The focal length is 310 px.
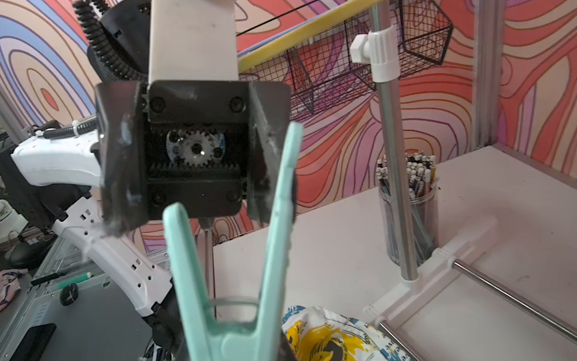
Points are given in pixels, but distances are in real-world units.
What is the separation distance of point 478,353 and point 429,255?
14.2cm

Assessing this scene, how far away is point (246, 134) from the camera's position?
157 millimetres

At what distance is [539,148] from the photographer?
75.5 centimetres

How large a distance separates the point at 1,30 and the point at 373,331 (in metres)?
0.78

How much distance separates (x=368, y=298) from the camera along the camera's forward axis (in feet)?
1.88

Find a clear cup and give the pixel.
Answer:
(426, 215)

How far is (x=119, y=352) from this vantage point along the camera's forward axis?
57.7 centimetres

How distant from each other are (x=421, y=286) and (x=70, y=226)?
536 mm

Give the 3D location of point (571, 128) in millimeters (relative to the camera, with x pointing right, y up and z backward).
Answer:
(514, 93, -683)

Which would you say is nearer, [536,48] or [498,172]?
[536,48]

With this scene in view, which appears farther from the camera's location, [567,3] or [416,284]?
[567,3]

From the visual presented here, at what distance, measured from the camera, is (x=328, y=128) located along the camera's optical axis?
774 mm

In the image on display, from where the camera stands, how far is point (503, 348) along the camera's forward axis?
48.3cm

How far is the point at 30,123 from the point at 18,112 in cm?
3.0

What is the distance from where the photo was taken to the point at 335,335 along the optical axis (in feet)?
1.27

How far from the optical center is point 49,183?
0.34 metres

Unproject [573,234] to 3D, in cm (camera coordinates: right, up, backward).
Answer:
(45.0, -8.0, -60.2)

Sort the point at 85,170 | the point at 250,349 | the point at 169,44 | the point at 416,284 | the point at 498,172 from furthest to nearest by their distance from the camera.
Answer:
1. the point at 498,172
2. the point at 416,284
3. the point at 85,170
4. the point at 169,44
5. the point at 250,349
